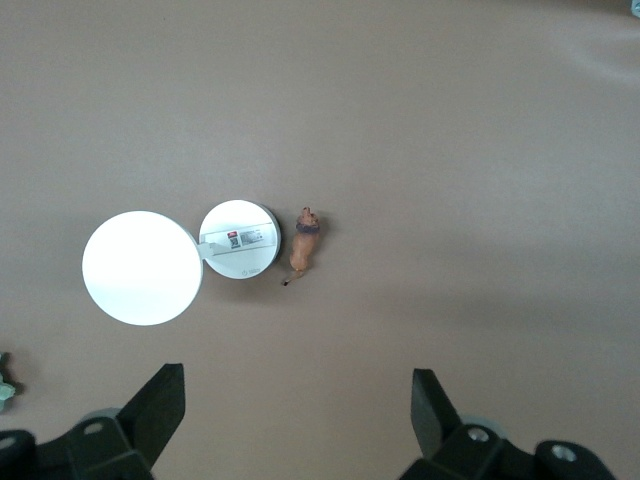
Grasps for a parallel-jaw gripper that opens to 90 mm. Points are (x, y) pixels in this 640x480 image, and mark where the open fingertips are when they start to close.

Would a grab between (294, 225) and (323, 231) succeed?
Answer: Yes

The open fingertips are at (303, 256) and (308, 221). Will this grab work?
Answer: No

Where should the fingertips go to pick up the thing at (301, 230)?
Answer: [[288, 235], [323, 243]]

